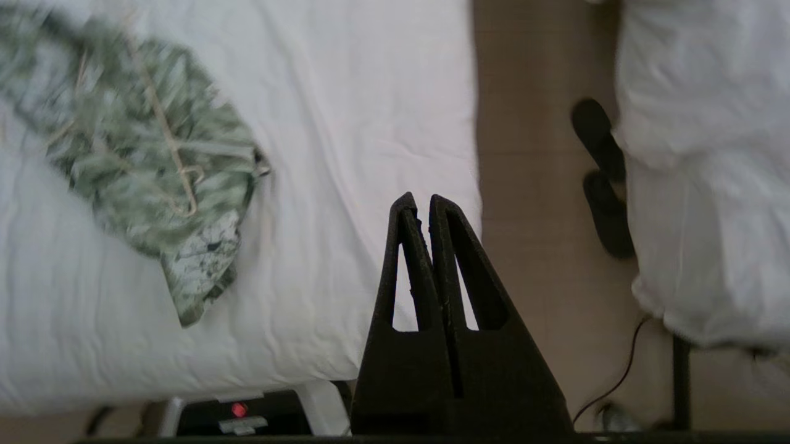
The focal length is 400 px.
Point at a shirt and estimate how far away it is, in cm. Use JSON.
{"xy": [142, 153], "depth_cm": 56.3}
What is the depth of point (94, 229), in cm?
58.4
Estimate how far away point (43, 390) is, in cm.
57.3
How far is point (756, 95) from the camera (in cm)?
60.3
